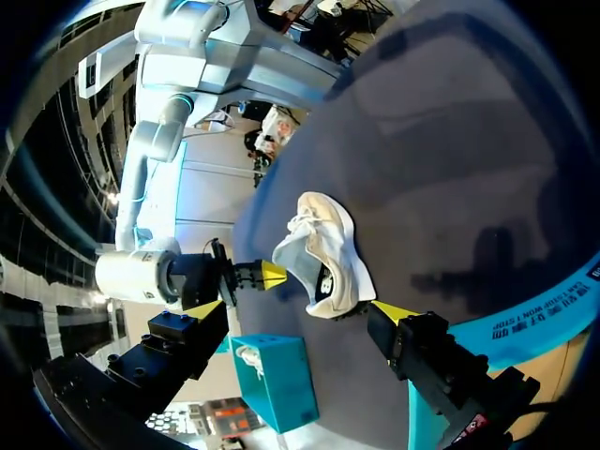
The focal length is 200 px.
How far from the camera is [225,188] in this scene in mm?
2534

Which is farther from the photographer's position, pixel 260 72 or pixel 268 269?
pixel 260 72

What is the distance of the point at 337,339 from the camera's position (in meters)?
0.402

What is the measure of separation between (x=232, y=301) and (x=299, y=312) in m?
0.286

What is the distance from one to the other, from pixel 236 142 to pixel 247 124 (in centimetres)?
35.2

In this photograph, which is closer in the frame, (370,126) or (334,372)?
(370,126)

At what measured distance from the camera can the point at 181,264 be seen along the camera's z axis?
0.270 metres

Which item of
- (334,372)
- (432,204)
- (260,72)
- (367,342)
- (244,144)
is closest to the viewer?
(432,204)

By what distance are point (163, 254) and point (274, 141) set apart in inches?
101.18

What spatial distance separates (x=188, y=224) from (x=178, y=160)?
0.808 m

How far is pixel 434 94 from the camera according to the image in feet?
0.737

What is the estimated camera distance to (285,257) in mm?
357

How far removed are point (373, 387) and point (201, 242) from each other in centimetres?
231.7

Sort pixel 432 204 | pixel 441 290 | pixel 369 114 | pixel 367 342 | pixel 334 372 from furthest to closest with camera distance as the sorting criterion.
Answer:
1. pixel 334 372
2. pixel 369 114
3. pixel 367 342
4. pixel 432 204
5. pixel 441 290

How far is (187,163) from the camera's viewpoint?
230.8cm

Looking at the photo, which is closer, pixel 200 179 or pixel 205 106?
pixel 205 106

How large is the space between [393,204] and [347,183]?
0.129m

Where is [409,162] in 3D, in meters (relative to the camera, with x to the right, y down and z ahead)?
(0.191, -0.115, 0.288)

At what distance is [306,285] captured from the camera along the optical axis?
37.1cm

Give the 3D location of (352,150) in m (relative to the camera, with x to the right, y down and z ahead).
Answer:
(0.120, -0.177, 0.406)

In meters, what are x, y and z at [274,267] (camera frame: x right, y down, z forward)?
(-0.036, 0.057, 0.295)

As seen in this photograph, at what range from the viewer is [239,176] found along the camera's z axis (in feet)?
8.883

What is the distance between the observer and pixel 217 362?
1.923 meters
